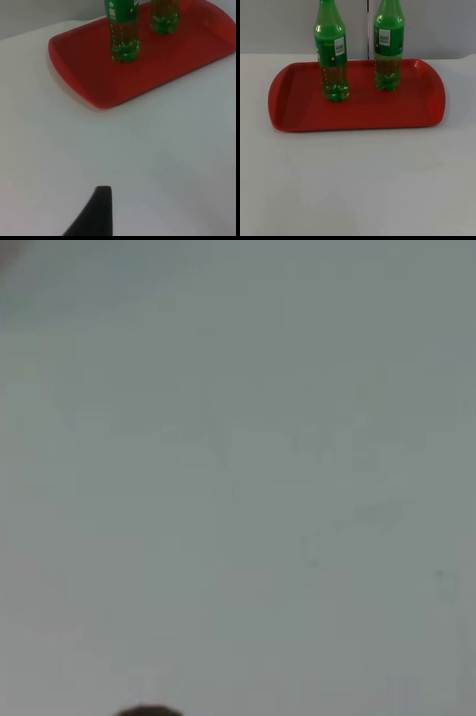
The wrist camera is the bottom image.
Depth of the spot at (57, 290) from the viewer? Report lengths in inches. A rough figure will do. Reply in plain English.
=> The spot at (57, 290) is at a depth of 22 inches.
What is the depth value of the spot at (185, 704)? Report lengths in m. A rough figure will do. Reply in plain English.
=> The depth of the spot at (185, 704) is 0.44 metres.
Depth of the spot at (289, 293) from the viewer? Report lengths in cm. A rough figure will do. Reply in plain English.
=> In camera coordinates, the spot at (289, 293) has a depth of 55 centimetres.
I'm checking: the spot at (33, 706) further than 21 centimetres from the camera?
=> Yes.
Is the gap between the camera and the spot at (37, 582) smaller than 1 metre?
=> Yes.
